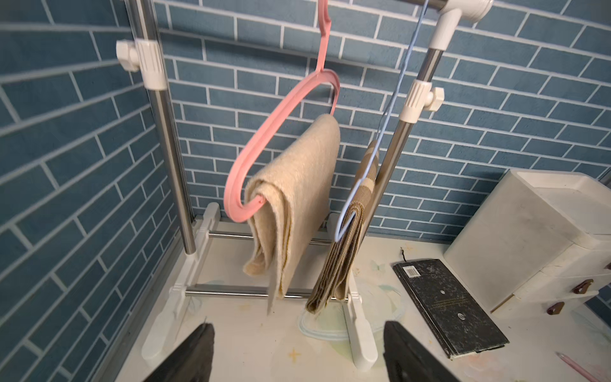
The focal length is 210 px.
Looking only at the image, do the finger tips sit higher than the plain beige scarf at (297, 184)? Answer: No
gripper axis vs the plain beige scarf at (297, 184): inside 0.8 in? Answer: Yes
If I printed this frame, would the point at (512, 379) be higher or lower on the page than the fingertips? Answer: Lower
